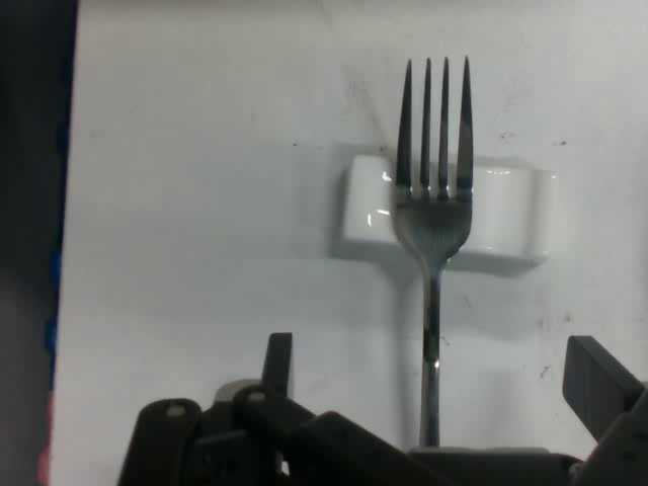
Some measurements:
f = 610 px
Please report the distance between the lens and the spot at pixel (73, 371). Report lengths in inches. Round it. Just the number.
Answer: 9
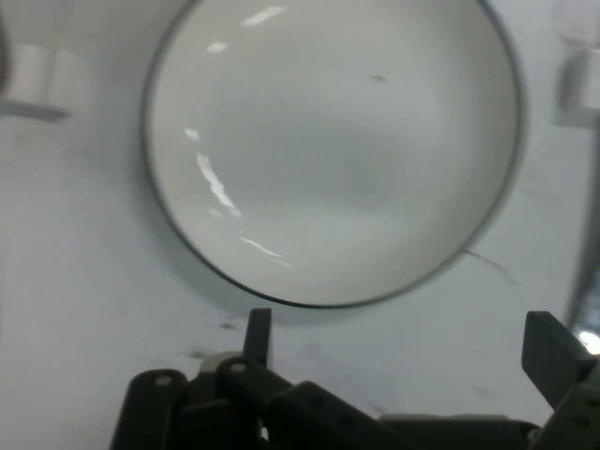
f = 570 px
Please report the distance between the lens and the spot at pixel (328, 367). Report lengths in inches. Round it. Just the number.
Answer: 12
